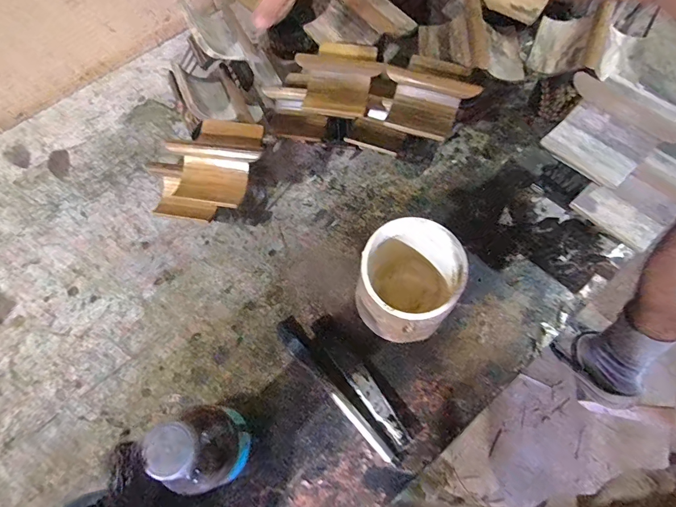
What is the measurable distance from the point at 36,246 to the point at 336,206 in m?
0.407

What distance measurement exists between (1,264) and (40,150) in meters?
0.183

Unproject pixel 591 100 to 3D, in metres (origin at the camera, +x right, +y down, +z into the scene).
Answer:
(0.252, -0.152, 0.372)

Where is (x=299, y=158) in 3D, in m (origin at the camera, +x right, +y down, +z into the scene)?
(-0.056, -0.137, 0.539)

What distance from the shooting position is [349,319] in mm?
435

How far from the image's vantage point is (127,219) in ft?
1.694

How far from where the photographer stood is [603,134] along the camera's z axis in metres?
0.374

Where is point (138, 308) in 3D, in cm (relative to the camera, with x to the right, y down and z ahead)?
(-24.4, 6.8, 45.8)

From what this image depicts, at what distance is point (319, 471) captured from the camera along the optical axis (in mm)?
375

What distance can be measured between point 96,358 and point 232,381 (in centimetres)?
16.8

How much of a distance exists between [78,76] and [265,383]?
1.888 feet

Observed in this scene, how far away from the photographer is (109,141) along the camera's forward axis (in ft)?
1.858

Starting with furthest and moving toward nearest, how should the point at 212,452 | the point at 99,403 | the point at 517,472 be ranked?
1. the point at 517,472
2. the point at 99,403
3. the point at 212,452

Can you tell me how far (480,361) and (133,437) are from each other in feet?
1.248

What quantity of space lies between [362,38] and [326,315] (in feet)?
1.173

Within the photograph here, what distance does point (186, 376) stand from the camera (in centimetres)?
42.2

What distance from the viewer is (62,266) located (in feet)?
1.615

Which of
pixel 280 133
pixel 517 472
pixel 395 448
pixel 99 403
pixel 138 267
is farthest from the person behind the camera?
pixel 517 472

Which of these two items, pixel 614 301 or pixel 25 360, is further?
pixel 614 301

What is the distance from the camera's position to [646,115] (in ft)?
1.147

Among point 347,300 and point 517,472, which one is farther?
point 517,472

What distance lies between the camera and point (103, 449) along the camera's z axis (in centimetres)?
39.6

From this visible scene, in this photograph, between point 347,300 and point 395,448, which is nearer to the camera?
point 395,448
